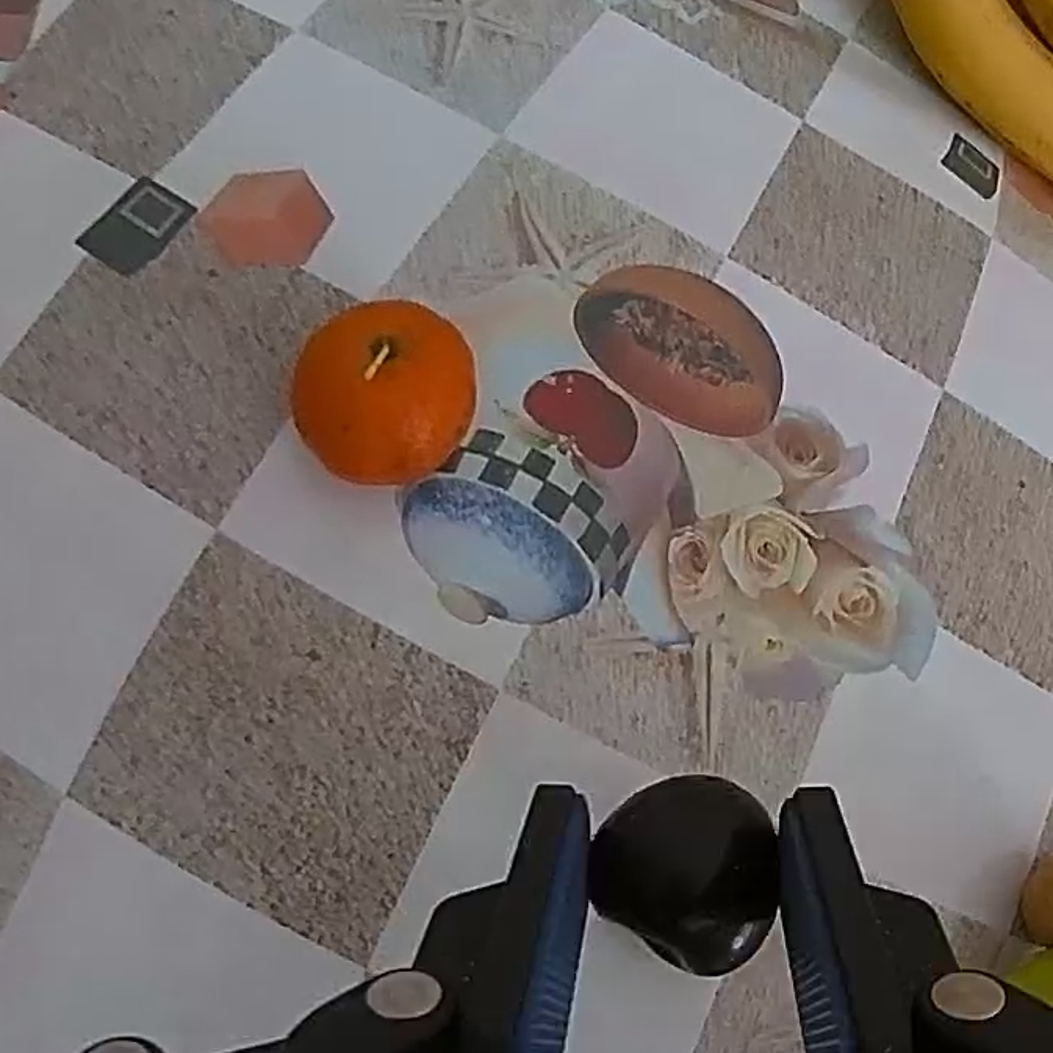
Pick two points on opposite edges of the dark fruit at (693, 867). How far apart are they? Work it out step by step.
Real size ≈ 2.4 cm
Endpoints: (643, 940), (746, 792)
Size in pixels = sqrt((746 - 643)^2 + (940 - 792)^2) = 180 px
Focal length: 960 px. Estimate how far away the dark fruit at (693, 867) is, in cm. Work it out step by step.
Depth = focal length * real size / size in pixels = 960 * 2.4 / 180 = 12.8 cm
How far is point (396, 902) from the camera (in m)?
0.17
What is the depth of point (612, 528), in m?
0.21
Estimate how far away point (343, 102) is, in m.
0.21
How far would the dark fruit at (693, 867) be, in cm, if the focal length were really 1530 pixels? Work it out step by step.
Depth = focal length * real size / size in pixels = 1530 * 2.4 / 180 = 20.4 cm
